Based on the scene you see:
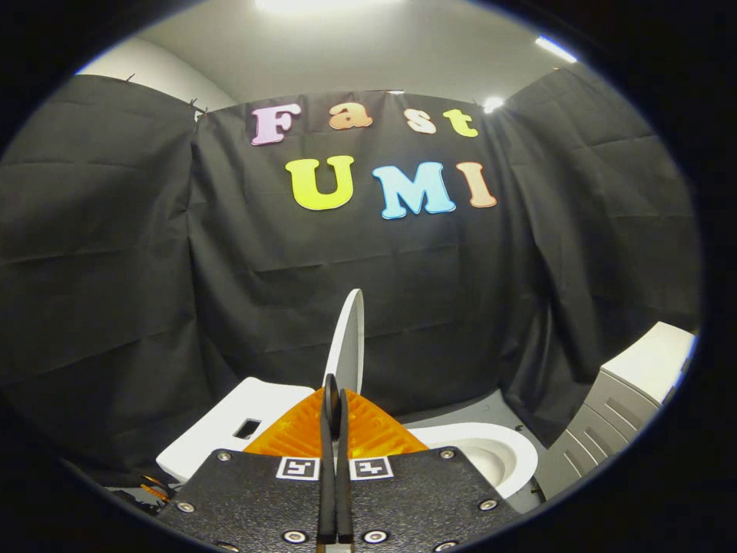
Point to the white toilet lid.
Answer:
[350,338]

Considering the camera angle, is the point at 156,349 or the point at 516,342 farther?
the point at 516,342

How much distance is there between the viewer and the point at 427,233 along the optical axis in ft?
3.724

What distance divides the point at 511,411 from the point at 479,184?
1.384 meters

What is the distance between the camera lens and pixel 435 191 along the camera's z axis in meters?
1.151

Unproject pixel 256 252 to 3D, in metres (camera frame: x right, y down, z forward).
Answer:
(-0.491, -0.127, 1.027)

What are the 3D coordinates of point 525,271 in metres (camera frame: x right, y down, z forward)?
(0.808, -0.038, 1.114)

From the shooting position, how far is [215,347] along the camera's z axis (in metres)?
0.950

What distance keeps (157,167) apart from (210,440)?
4.055ft

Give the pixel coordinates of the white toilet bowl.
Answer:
(494,452)

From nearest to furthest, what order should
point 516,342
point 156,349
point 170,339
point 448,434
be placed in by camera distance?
point 448,434, point 156,349, point 170,339, point 516,342

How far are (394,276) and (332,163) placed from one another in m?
0.691

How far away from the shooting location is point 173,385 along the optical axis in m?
0.653

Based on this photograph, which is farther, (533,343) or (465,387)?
(465,387)

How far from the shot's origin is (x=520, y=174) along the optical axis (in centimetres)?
108.6

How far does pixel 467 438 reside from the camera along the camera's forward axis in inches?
15.49

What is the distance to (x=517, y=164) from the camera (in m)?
1.101

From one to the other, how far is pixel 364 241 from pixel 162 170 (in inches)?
41.45

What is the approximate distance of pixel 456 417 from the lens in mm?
1082
